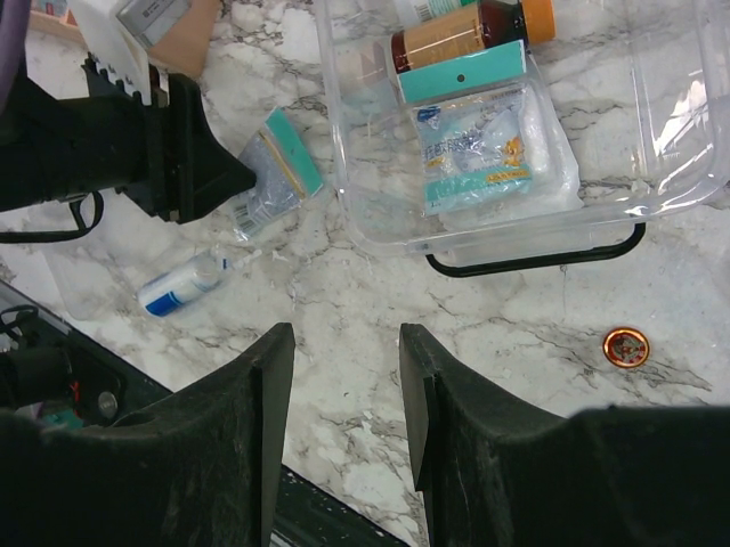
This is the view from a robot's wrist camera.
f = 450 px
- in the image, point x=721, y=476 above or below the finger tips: below
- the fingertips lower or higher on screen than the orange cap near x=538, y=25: lower
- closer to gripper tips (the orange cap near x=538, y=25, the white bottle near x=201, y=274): orange cap
